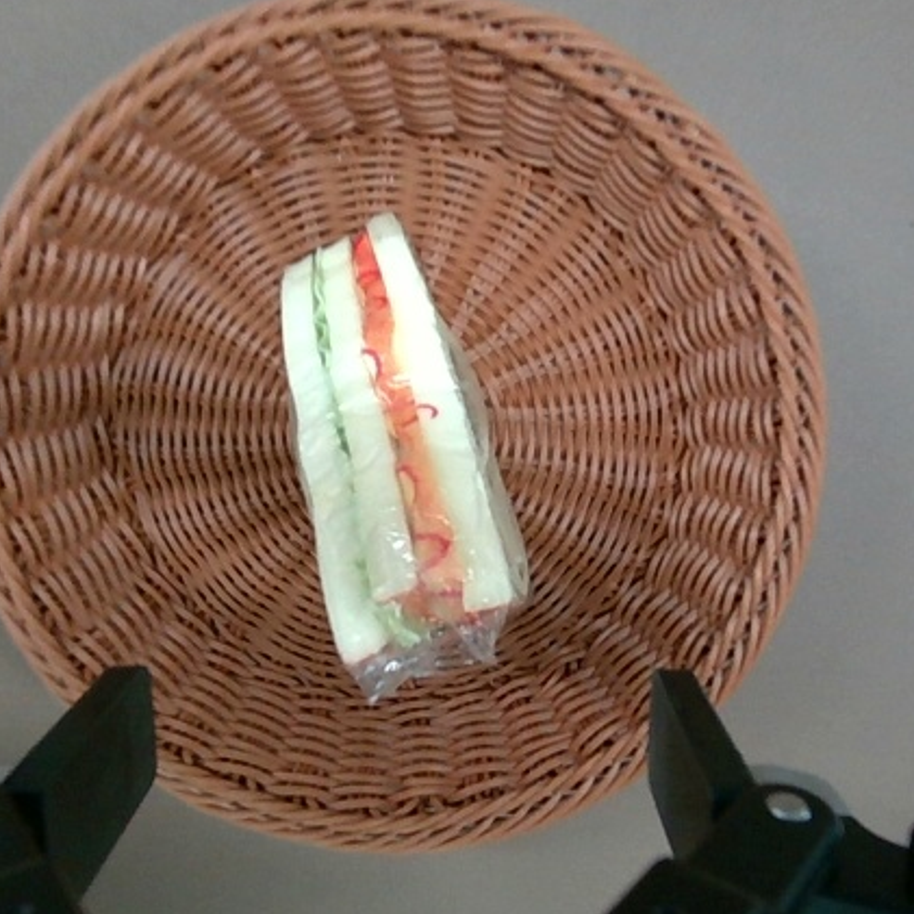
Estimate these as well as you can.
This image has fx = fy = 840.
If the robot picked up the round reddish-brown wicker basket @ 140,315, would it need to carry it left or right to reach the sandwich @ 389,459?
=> right
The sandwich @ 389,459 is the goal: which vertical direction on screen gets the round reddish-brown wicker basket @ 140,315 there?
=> down
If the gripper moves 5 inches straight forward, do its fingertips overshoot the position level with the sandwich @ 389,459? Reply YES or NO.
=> YES
